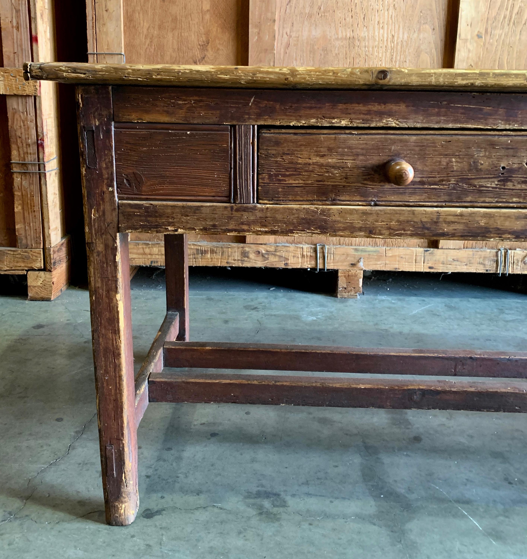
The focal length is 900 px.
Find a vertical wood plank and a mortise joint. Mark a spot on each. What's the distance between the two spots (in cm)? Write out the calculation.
Vertical wood plank: at (107, 305), depth: about 145.7 cm
Mortise joint: at (90, 147), depth: about 140.2 cm
Gap across the image: about 24.7 cm
Depth gap = 145.7 - 140.2 = 5.5 cm
Distance = sqrt(gap across the image^2 + depth gap^2) = sqrt(24.7^2 + 5.5^2) = 25.3 cm
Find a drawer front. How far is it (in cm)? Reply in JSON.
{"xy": [173, 162], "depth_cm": 140.9}
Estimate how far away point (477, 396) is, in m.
1.648
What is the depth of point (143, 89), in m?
1.382
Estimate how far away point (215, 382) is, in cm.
167.7
